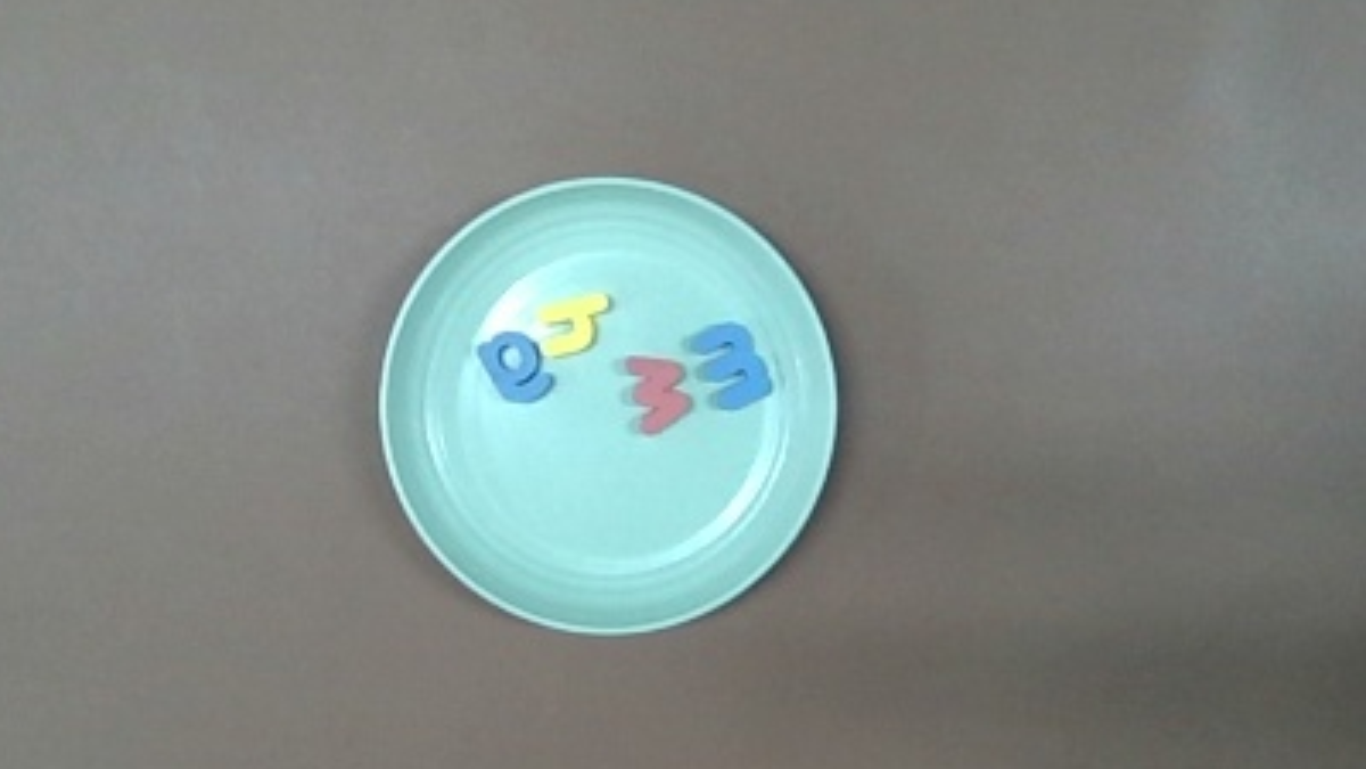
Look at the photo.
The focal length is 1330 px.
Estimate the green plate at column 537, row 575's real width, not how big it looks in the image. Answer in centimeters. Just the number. 20.2
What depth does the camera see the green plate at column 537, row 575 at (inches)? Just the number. 23.5
